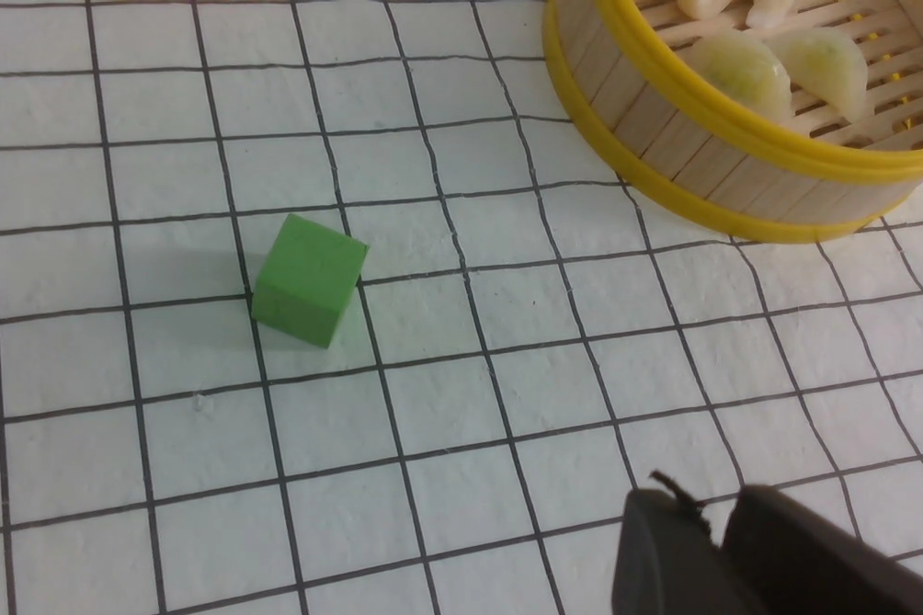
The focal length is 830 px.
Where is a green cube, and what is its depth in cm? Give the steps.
Location: (309, 274)
Opposite edges: (286, 332), (328, 228)
Apparent span = sqrt((328 - 286)^2 + (332 - 228)^2) = 112 px
Real span: about 4.6 cm
Distance = focal length * real span / apparent span = 830 * 4.6 / 112 = 34.1 cm
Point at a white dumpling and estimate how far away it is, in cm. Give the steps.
Location: (820, 53)
Opposite edges: (786, 34), (866, 91)
Apparent span = sqrt((866 - 786)^2 + (91 - 34)^2) = 98 px
Real span: about 5.1 cm
Distance = focal length * real span / apparent span = 830 * 5.1 / 98 = 43.2 cm
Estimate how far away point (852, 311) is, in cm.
42.3
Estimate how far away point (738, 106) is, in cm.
35.8
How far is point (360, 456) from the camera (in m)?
0.330
